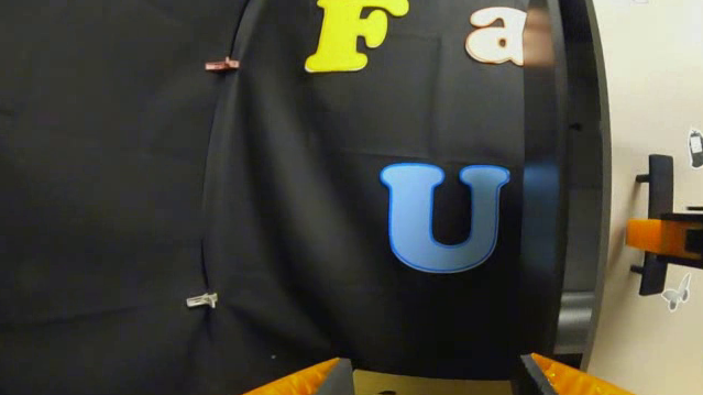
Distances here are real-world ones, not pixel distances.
Straight-line distance, point <470, 390> to point <562, 196>: 25.7 in.
Seen from the camera, point <224, 317> lies at a depth of 35.3 in.
The distance from the camera to point <562, 196> is 13.5 in.
Looking through the camera, point <470, 390> is about 27.8 in away.
Of point <503, 212> and point <141, 281>, the one in front from the camera's view is point <141, 281>.
Point <188, 377> is at a depth of 28.9 in.
The estimated depth of point <453, 102> from the camera is 32.7 in.
